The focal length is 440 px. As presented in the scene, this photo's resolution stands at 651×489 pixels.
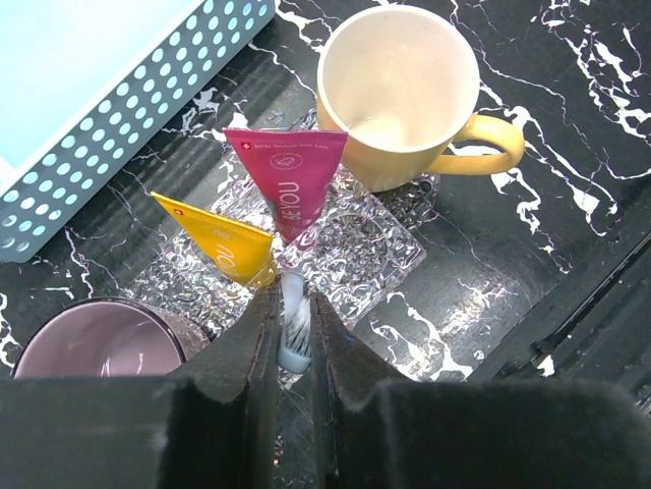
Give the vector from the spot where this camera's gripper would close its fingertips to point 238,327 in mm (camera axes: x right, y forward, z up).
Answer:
(-11, -43, -1)

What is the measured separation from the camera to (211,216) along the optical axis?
161mm

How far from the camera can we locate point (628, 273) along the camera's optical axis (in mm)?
317

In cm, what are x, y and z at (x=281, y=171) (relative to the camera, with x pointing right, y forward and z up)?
(-1.9, 18.9, 3.1)

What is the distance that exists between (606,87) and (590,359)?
0.665ft

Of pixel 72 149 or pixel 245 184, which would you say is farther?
pixel 245 184

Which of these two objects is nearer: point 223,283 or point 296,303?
point 296,303

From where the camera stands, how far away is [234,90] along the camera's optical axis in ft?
1.094

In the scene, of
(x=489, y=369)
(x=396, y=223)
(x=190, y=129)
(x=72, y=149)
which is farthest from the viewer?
(x=190, y=129)

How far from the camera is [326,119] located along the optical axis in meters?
0.226

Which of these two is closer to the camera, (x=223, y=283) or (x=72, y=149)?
(x=72, y=149)

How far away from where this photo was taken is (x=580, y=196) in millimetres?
325

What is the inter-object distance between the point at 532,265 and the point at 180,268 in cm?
24.7

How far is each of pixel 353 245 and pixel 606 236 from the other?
0.677 feet

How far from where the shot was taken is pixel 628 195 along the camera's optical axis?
326 mm

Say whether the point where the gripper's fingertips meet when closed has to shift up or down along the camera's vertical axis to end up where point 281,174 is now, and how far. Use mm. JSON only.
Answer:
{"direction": "up", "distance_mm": 49}

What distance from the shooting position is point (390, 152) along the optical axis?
0.713 ft

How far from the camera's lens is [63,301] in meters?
0.299

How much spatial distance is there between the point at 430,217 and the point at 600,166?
132 mm

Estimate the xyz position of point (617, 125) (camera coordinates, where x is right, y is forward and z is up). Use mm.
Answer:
(217, 337, 88)

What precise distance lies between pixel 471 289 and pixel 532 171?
0.099m

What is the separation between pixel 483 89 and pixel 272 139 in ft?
0.764

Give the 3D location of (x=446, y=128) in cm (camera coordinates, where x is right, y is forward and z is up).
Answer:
(6.6, 24.6, 6.4)

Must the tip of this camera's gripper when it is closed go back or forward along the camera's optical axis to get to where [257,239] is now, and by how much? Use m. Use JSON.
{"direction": "forward", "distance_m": 0.020}

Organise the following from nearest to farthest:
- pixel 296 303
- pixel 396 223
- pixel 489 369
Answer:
pixel 296 303
pixel 396 223
pixel 489 369

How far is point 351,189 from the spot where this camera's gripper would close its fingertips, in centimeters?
9.8

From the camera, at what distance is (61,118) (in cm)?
32.2
